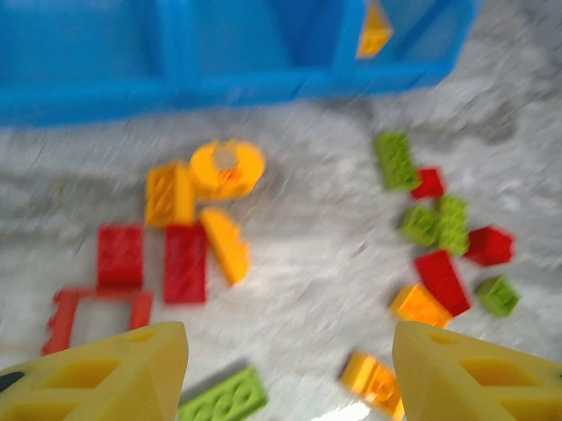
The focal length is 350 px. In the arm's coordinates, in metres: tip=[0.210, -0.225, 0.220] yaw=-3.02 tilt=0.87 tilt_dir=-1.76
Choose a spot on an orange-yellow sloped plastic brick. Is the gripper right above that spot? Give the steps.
Orange-yellow sloped plastic brick: pixel (226, 246)
Where the gripper would land: (202, 343)
Gap right in the picture ≈ 0.009 m
Gap up in the picture ≈ 0.071 m
Picture right, in the arm's axes = (cos(yaw), sin(yaw)) = (cos(-3.02), sin(-3.02)) = (-0.993, -0.121)
Picture up, in the arm's axes = (-sin(yaw), cos(yaw)) = (0.121, -0.993)
Move = gap right × picture right + gap up × picture up = 0.009 × (-0.993, -0.121) + 0.071 × (0.121, -0.993) = (0.000, -0.072) m
Goal = tip + move = (0.210, -0.225) + (0.000, -0.072) = (0.210, -0.297) m
Length of the move = √(0.000² + (-0.072)²) = 0.072 m
Lined up (within 0.02 m)? 0.072 ≥ 0.02, so no
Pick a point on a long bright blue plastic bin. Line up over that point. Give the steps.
Long bright blue plastic bin: pixel (88, 96)
Where the gripper would land: (202, 343)
Gap right in the picture ≈ -0.104 m
Gap up in the picture ≈ 0.168 m
Picture right, in the arm's axes = (cos(yaw), sin(yaw)) = (cos(-3.02), sin(-3.02)) = (-0.993, -0.121)
Picture up, in the arm's axes = (-sin(yaw), cos(yaw)) = (0.121, -0.993)
Move = gap right × picture right + gap up × picture up = -0.104 × (-0.993, -0.121) + 0.168 × (0.121, -0.993) = (0.124, -0.154) m
Goal = tip + move = (0.210, -0.225) + (0.124, -0.154) = (0.334, -0.379) m
Length of the move = √(0.124² + (-0.154)²) = 0.198 m
Lined up before the move (within 0.02 m)? 0.198 ≥ 0.02, so no
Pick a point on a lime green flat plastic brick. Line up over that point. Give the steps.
Lime green flat plastic brick: pixel (224, 399)
Where the gripper would land: (202, 343)
Gap right in the picture ≈ 0.018 m
Gap up in the picture ≈ -0.040 m
Picture right, in the arm's axes = (cos(yaw), sin(yaw)) = (cos(-3.02), sin(-3.02)) = (-0.993, -0.121)
Picture up, in the arm's axes = (-sin(yaw), cos(yaw)) = (0.121, -0.993)
Move = gap right × picture right + gap up × picture up = 0.018 × (-0.993, -0.121) + (-0.040) × (0.121, -0.993) = (-0.023, 0.038) m
Goal = tip + move = (0.210, -0.225) + (-0.023, 0.038) = (0.187, -0.187) m
Length of the move = √((-0.023)² + 0.038²) = 0.044 m
Lined up before the move (within 0.02 m)? 0.044 ≥ 0.02, so no
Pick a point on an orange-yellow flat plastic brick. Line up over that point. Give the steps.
Orange-yellow flat plastic brick: pixel (169, 195)
Where the gripper would land: (202, 343)
Gap right in the picture ≈ -0.039 m
Gap up in the picture ≈ 0.111 m
Picture right, in the arm's axes = (cos(yaw), sin(yaw)) = (cos(-3.02), sin(-3.02)) = (-0.993, -0.121)
Picture up, in the arm's axes = (-sin(yaw), cos(yaw)) = (0.121, -0.993)
Move = gap right × picture right + gap up × picture up = -0.039 × (-0.993, -0.121) + 0.111 × (0.121, -0.993) = (0.052, -0.106) m
Goal = tip + move = (0.210, -0.225) + (0.052, -0.106) = (0.262, -0.331) m
Length of the move = √(0.052² + (-0.106)²) = 0.118 m
Lined up before the move (within 0.02 m)? 0.118 ≥ 0.02, so no
